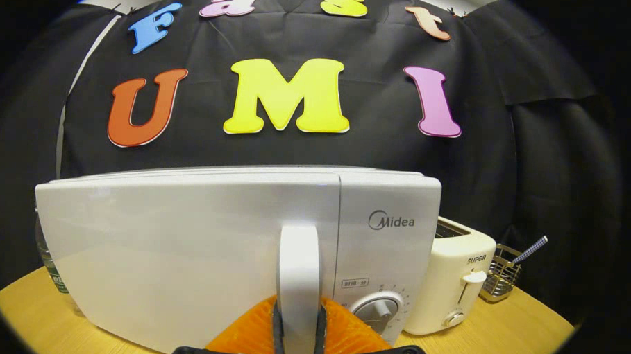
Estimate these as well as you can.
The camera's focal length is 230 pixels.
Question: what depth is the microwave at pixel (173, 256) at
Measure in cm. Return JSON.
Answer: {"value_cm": 10.8}

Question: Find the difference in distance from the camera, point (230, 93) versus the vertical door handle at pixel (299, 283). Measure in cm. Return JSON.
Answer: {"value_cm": 48.1}

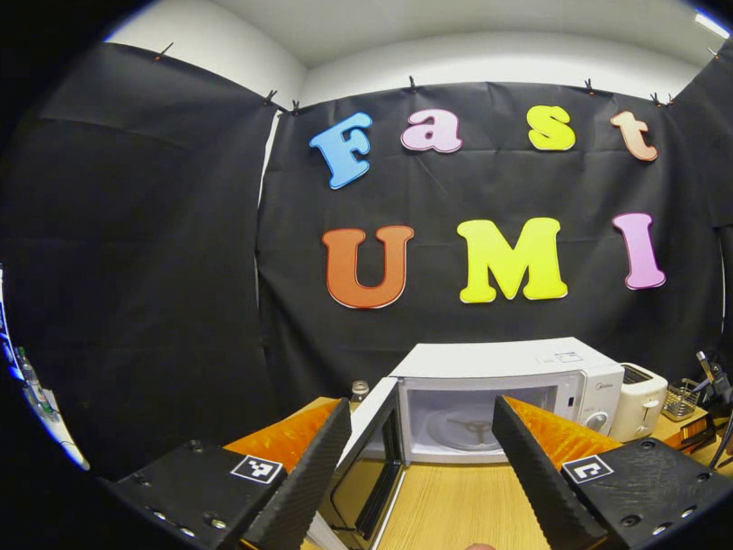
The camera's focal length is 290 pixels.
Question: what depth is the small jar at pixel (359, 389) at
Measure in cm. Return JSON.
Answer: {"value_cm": 47.6}

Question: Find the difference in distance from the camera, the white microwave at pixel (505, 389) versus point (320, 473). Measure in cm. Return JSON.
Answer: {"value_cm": 29.6}

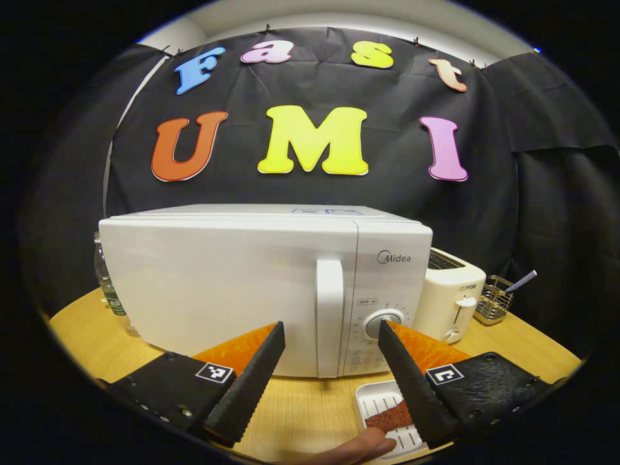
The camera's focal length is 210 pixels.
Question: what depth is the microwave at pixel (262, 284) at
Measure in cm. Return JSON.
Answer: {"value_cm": 16.6}

